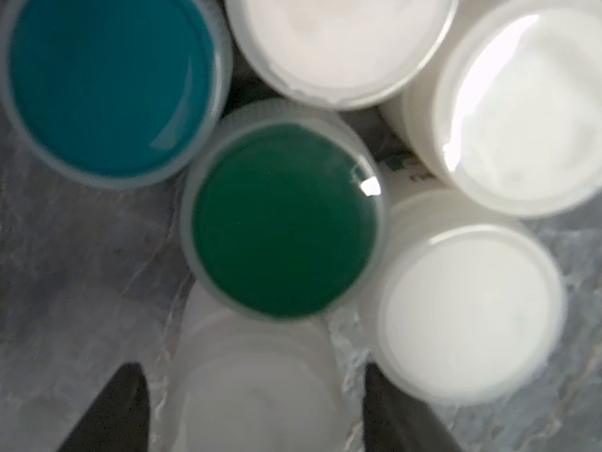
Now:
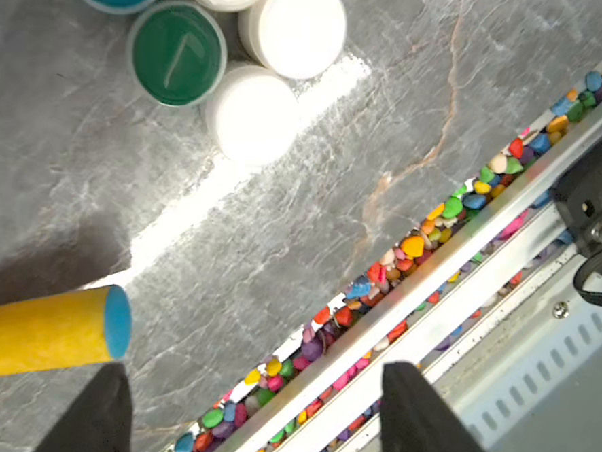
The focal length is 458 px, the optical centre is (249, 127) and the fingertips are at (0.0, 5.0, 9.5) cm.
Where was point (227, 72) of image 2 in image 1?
[390, 217]
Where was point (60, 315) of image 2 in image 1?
out of view
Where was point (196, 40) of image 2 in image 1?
[314, 192]
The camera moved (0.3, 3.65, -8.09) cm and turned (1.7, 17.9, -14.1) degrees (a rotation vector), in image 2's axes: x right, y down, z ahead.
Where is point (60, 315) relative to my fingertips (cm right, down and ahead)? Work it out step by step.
Match in image 1: out of view, so can't triangulate
Depth ~ 16.3 cm
Right of the camera ~ -6.7 cm
Down from the camera ~ 6.3 cm
Offset = (right, down, depth) - fingertips = (-6.7, 6.3, 16.3) - (0.0, 5.0, 9.5) = (-6.7, 1.3, 6.8) cm
Between the fingers? no
